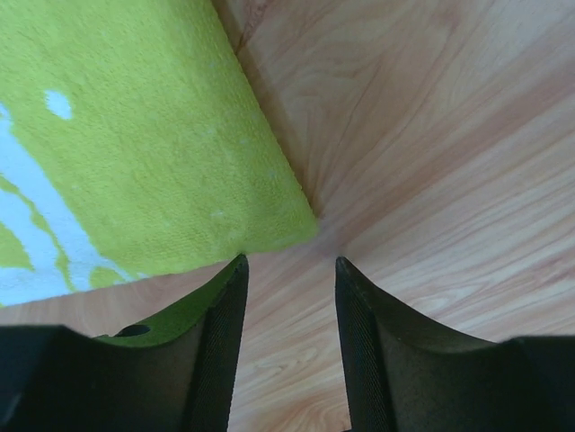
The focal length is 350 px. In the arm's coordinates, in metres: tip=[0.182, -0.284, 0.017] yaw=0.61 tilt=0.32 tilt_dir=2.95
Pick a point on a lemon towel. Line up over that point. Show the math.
Lemon towel: at (145, 166)
Going straight down, the gripper lands at: (294, 255)
Error right in the image ≈ -0.053 m
Error up in the image ≈ 0.044 m
Image right, in the arm's axes = (cos(yaw), sin(yaw)) = (cos(0.61), sin(0.61)) = (0.820, 0.573)
Image up, in the arm's axes = (-sin(yaw), cos(yaw)) = (-0.573, 0.820)
Move = error right · image right + error up · image up = -0.053 · (0.820, 0.573) + 0.044 · (-0.573, 0.820) = (-0.069, 0.006) m
Target = tip + move = (0.182, -0.284) + (-0.069, 0.006) = (0.113, -0.278) m
Distance to move = √((-0.069)² + 0.006²) = 0.069 m
Already lined up (within 0.02 m)? 0.069 ≥ 0.02, so no
